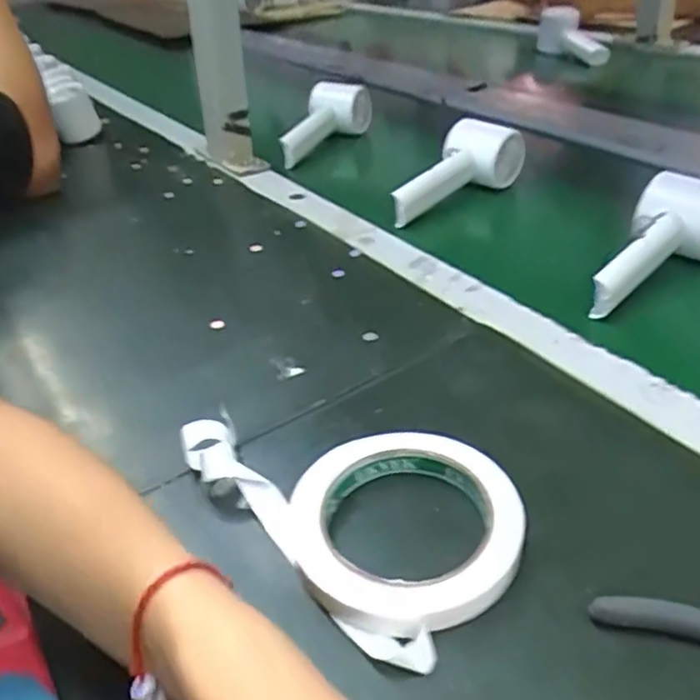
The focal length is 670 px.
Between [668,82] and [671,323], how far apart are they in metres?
0.572

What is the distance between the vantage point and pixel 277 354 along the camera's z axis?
43.9 cm

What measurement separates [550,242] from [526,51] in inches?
26.47

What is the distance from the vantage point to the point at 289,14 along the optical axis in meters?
1.608

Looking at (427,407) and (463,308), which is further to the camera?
(463,308)

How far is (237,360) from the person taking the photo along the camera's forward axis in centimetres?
43.7

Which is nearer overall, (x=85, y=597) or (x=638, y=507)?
(x=85, y=597)

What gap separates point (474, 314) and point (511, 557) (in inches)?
8.15

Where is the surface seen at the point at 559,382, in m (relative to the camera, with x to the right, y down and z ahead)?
(0.126, 0.020, 0.400)

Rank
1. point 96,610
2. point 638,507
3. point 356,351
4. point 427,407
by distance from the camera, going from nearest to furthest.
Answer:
1. point 96,610
2. point 638,507
3. point 427,407
4. point 356,351

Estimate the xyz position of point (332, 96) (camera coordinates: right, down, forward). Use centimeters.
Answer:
(-2.0, -29.0, 76.3)

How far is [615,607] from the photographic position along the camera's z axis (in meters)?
0.269

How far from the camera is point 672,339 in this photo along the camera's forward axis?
554 millimetres

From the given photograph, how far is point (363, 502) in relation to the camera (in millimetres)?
338

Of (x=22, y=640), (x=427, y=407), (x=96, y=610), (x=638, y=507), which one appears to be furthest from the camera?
(x=22, y=640)

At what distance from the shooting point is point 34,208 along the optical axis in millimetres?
652

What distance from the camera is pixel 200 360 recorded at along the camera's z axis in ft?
1.452

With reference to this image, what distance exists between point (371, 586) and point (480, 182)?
0.445m

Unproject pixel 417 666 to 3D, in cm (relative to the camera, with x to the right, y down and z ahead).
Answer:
(2.6, 12.4, 26.2)

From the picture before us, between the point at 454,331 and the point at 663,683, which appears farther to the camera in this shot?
the point at 454,331

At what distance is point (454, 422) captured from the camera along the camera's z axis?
1.204 feet

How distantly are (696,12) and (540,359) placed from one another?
911 mm

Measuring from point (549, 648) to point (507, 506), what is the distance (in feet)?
0.203
